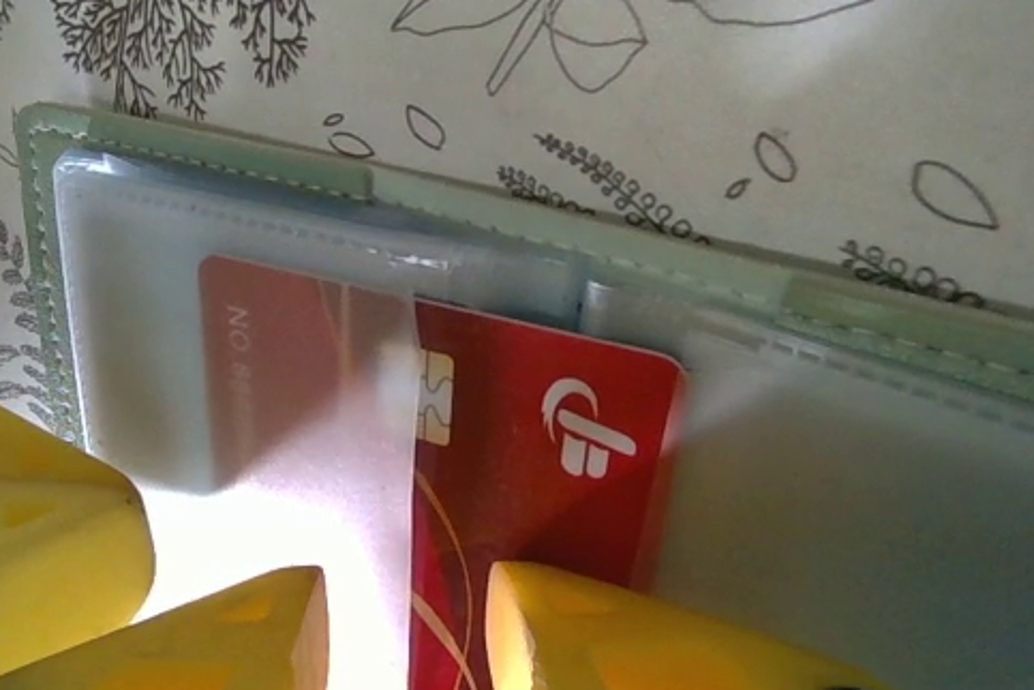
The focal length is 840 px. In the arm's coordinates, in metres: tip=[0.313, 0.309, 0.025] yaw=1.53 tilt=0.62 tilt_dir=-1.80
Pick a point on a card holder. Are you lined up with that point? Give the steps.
Card holder: pixel (227, 153)
Going straight down, the gripper lands at: (449, 568)
Gap right in the image ≈ -0.034 m
Gap up in the image ≈ 0.047 m
Image right, in the arm's axes = (cos(yaw), sin(yaw)) = (cos(1.53), sin(1.53)) = (0.041, 0.999)
Image up, in the arm's axes = (-sin(yaw), cos(yaw)) = (-0.999, 0.041)
Move = gap right × image right + gap up × image up = -0.034 × (0.041, 0.999) + 0.047 × (-0.999, 0.041) = (-0.048, -0.032) m
Goal = tip + move = (0.313, 0.309) + (-0.048, -0.032) = (0.265, 0.277) m
Length of the move = √((-0.048)² + (-0.032)²) = 0.058 m
Lined up (within 0.02 m)? 0.058 ≥ 0.02, so no
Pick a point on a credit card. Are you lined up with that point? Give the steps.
Credit card: pixel (549, 457)
Going straight down, the gripper lands at: (449, 568)
Gap right in the image ≈ 0.011 m
Gap up in the image ≈ 0.018 m
Image right, in the arm's axes = (cos(yaw), sin(yaw)) = (cos(1.53), sin(1.53)) = (0.041, 0.999)
Image up, in the arm's axes = (-sin(yaw), cos(yaw)) = (-0.999, 0.041)
Move = gap right × image right + gap up × image up = 0.011 × (0.041, 0.999) + 0.018 × (-0.999, 0.041) = (-0.018, 0.012) m
Goal = tip + move = (0.313, 0.309) + (-0.018, 0.012) = (0.295, 0.321) m
Length of the move = √((-0.018)² + 0.012²) = 0.022 m
Lined up (within 0.02 m)? 0.022 ≥ 0.02, so no
